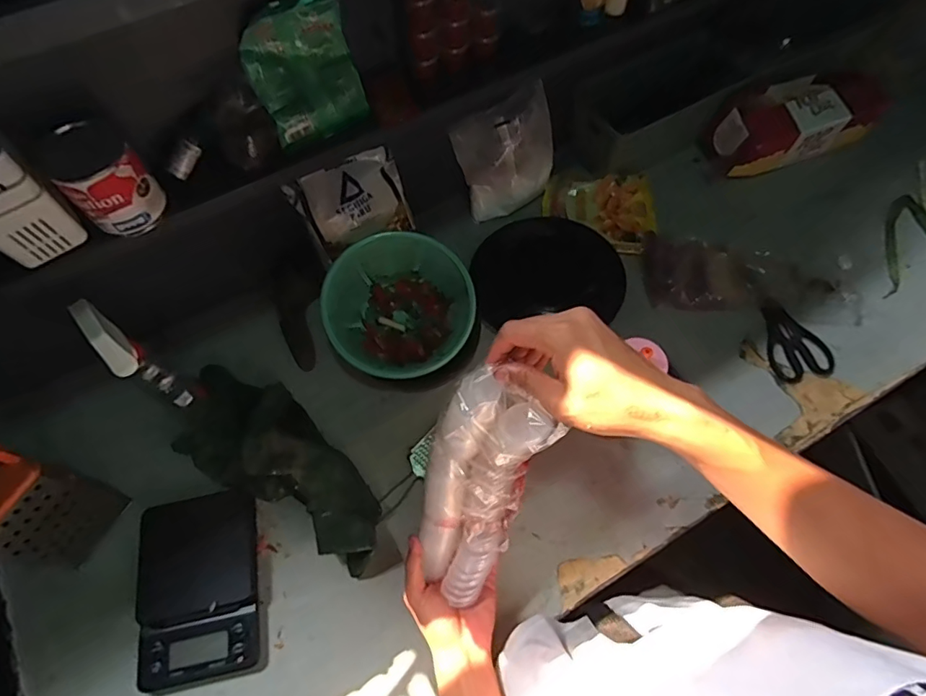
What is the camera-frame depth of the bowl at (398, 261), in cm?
69.4
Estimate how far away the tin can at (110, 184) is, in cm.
48.9
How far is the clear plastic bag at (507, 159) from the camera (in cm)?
76.6
